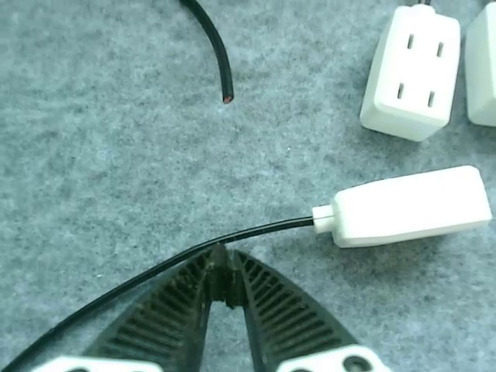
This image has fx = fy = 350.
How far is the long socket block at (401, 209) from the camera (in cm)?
12.0
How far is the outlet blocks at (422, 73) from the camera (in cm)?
13.0
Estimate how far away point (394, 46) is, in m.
0.136
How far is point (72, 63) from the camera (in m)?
0.160
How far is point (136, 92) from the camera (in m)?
0.156
